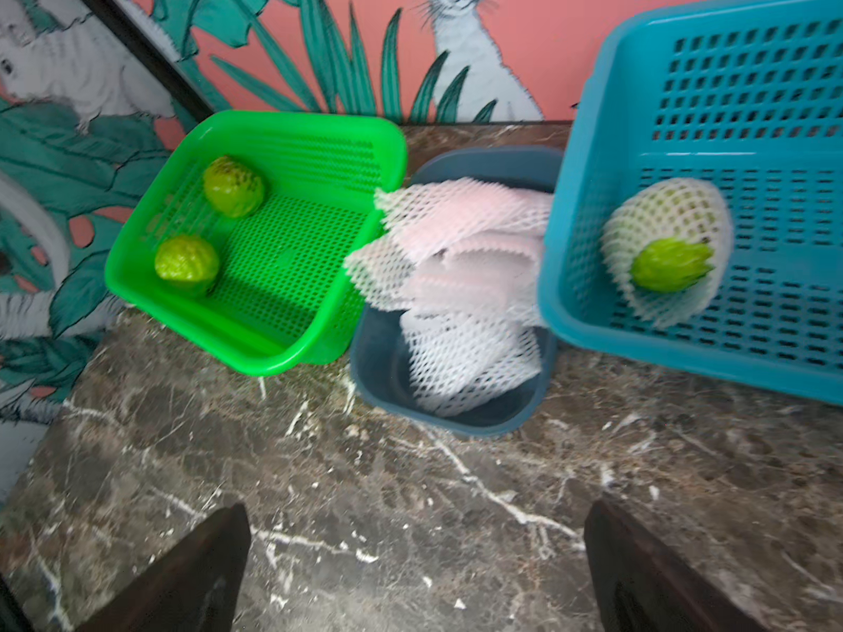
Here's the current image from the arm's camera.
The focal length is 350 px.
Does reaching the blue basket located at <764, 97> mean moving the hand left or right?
right
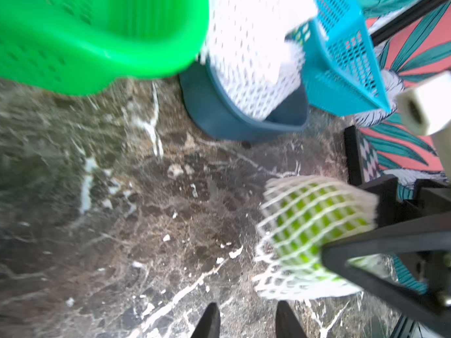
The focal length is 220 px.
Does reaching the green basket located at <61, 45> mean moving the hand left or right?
left
